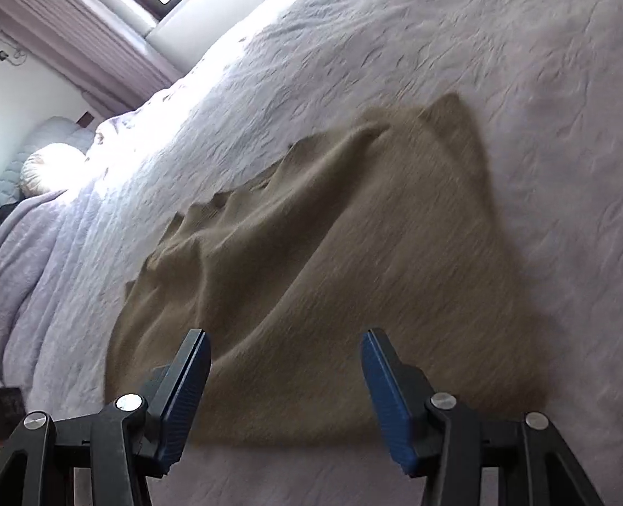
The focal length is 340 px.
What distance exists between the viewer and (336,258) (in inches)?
7.78

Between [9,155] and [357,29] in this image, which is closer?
[357,29]

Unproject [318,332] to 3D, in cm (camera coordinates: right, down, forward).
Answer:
(0.4, 4.4, 18.5)

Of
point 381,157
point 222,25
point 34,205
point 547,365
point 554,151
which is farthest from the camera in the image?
point 222,25

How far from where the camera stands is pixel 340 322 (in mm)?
181

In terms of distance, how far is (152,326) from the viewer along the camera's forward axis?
303 mm

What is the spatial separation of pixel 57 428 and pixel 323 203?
0.203 meters

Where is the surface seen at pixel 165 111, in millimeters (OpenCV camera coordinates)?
(-541, -536, 1103)

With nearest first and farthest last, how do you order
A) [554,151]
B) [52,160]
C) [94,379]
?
[554,151] < [94,379] < [52,160]

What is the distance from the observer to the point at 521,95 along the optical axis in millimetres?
173

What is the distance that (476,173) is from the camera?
6.93 inches

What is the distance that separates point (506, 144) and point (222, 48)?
124.8 cm

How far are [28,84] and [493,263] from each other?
252.6 cm

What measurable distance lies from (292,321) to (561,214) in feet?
0.520

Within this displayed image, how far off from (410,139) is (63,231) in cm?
116.9

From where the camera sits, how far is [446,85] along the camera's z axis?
0.772ft

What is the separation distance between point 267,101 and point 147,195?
13.19 inches

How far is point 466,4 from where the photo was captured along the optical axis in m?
0.265

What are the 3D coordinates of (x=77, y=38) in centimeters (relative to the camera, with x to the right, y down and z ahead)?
(-140.1, -133.2, 137.3)

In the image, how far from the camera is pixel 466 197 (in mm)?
174

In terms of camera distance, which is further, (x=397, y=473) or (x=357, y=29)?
(x=357, y=29)

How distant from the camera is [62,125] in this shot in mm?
1441

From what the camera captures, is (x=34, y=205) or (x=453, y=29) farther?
(x=34, y=205)
